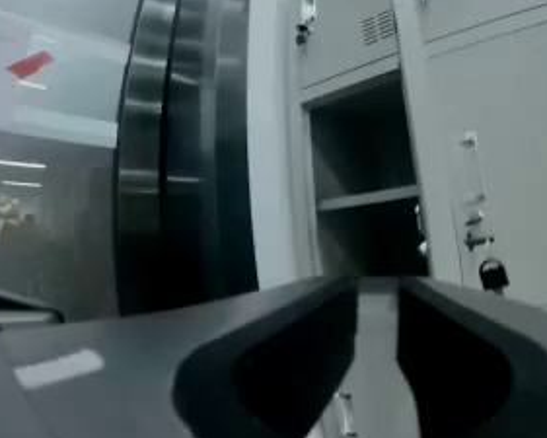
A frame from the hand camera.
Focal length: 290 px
### Could you estimate how far the handle at (468, 168) is from the camera? Answer "missing" if you can't see it.
I'd estimate 36.2 cm.

### Depth of the surface at (265, 156) from the viewer?
I'd say 63.2 cm.

